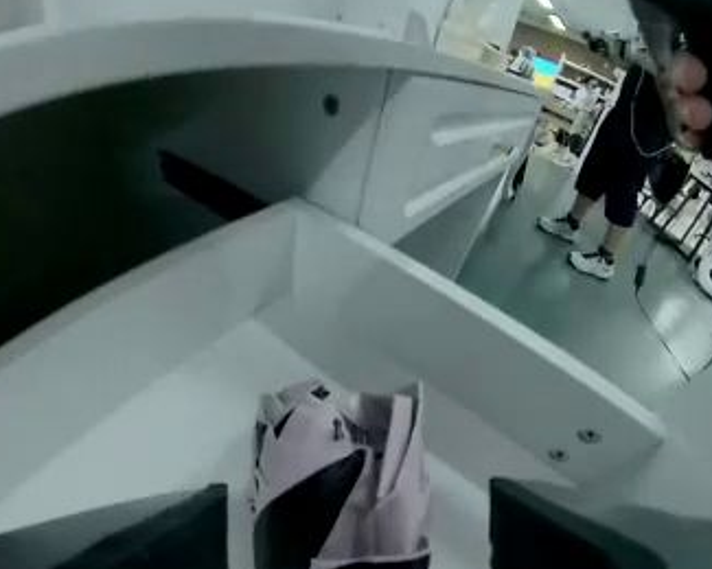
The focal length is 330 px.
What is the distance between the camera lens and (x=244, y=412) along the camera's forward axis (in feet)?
0.685

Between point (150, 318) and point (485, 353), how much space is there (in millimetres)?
218

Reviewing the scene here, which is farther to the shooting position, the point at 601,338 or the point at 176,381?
the point at 601,338

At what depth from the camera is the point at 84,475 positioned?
15.3 centimetres

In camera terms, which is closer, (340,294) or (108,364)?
(108,364)

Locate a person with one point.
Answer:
[618, 165]

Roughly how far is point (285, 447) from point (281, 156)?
0.236 metres

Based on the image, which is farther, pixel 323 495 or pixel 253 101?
pixel 253 101

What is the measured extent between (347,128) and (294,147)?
5.6cm

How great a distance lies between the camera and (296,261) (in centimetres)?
28.4

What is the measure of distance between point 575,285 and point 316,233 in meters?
1.714

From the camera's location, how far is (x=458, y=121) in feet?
1.007

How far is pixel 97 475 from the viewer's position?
0.155m

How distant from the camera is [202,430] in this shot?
0.633ft

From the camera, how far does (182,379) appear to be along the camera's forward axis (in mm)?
218

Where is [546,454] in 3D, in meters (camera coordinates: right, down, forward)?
(0.139, 0.120, 0.200)

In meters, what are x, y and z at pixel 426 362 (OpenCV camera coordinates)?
(0.052, 0.057, 0.237)

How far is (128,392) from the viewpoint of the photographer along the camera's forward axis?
0.192 meters
